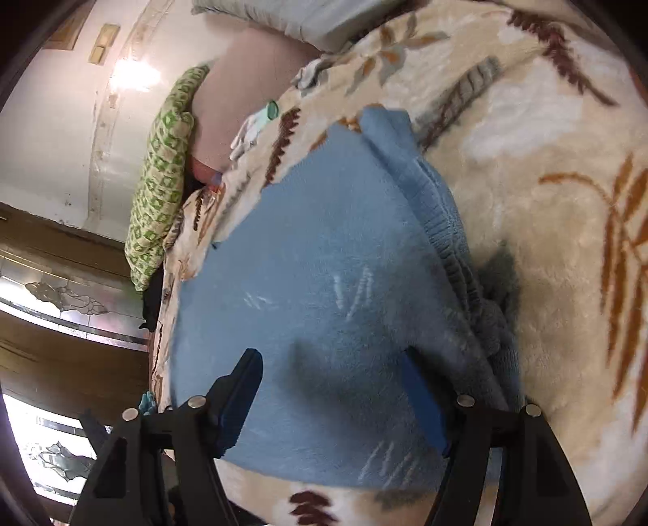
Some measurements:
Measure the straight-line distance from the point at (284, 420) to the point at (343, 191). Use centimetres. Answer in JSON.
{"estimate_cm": 16.8}
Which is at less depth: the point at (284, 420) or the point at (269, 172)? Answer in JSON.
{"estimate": "point at (284, 420)"}
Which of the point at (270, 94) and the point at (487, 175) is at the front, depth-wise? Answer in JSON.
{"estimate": "point at (487, 175)"}
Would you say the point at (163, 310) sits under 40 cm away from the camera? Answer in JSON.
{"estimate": false}
